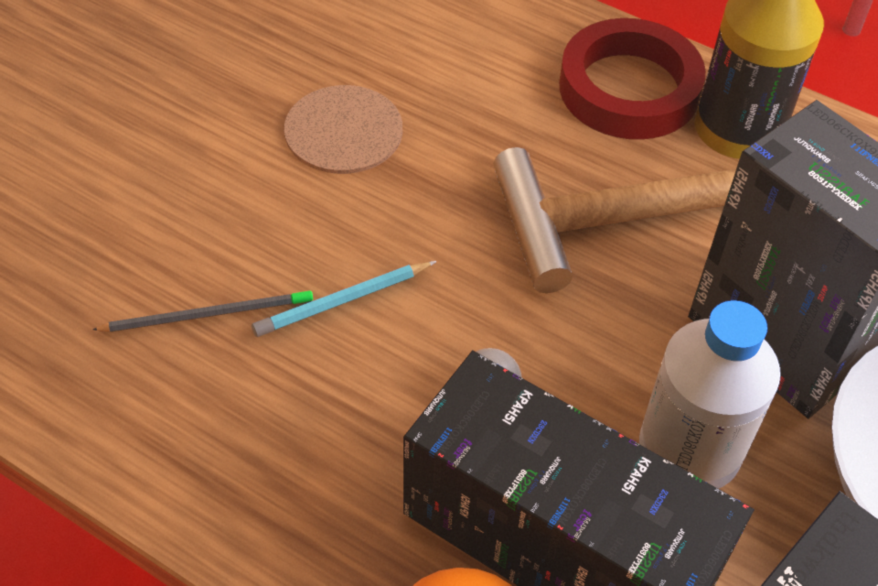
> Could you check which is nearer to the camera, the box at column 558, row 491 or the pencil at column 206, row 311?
box
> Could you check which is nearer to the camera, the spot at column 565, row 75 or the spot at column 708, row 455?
spot at column 708, row 455
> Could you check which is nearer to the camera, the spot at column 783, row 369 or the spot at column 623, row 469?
spot at column 623, row 469
